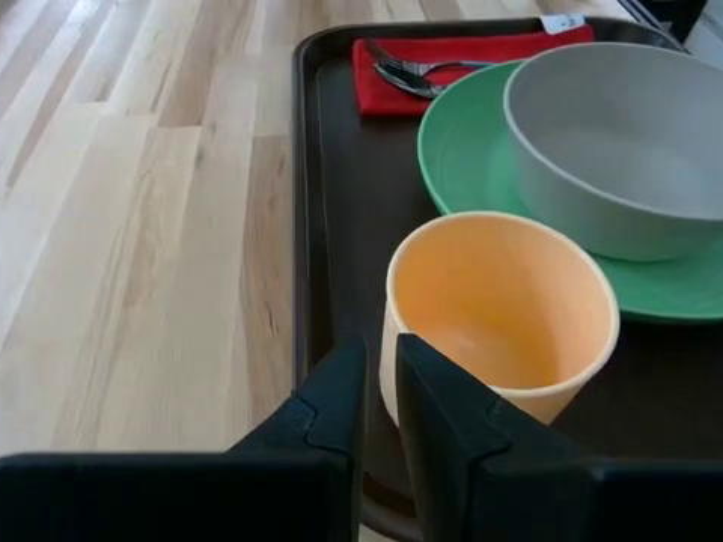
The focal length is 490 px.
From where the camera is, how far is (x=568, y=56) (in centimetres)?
33.9

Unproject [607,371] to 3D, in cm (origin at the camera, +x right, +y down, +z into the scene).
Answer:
(13.4, 5.5, 27.0)

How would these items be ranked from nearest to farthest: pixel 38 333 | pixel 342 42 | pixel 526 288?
pixel 526 288 → pixel 38 333 → pixel 342 42

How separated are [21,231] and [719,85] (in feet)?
1.578

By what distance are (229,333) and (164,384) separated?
45 mm

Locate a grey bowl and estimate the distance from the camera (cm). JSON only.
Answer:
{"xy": [640, 143], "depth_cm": 36.5}

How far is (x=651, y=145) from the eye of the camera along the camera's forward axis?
14.24 inches

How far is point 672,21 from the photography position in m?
0.757

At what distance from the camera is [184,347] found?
27.4 centimetres

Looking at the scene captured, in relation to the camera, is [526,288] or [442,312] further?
[442,312]

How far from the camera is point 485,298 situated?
0.815ft

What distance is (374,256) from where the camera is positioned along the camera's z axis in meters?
0.318

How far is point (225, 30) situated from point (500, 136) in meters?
0.328

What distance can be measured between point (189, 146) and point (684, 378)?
37.4 centimetres

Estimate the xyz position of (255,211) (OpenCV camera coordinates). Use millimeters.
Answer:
(-76, -42, 345)

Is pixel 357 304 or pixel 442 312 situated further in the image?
pixel 357 304

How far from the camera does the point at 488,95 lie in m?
0.385

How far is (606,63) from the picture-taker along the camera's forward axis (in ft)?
1.139
